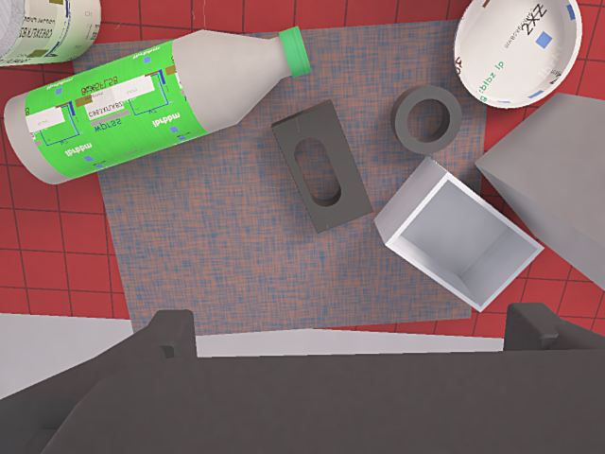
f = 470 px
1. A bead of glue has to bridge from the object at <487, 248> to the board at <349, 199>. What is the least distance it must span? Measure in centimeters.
1.1
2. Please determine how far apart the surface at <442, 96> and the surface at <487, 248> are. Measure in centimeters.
13.9
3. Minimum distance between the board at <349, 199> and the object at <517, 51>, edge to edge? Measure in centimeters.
9.1
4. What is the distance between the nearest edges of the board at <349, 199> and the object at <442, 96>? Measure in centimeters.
3.6
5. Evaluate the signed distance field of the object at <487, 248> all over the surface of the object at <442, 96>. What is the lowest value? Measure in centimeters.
0.6
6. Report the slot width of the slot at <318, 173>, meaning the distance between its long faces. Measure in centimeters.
2.4
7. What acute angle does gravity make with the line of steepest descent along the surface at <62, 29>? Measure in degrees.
0
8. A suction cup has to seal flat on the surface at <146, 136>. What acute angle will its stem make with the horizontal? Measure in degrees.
54
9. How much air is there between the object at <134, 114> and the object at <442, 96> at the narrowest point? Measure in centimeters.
7.0
